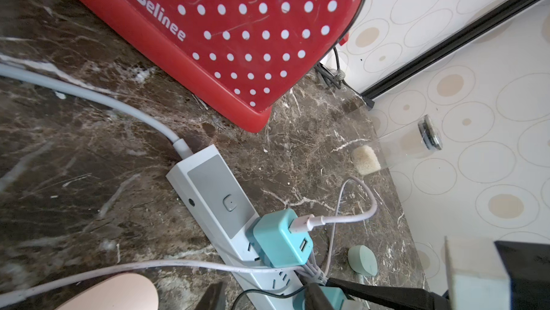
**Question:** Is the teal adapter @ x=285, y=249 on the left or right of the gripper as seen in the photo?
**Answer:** right

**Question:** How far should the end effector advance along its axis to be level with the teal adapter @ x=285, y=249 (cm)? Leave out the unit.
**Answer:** 6.2

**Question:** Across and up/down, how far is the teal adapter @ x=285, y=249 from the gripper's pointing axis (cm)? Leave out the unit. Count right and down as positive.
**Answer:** [1.8, 3.5]

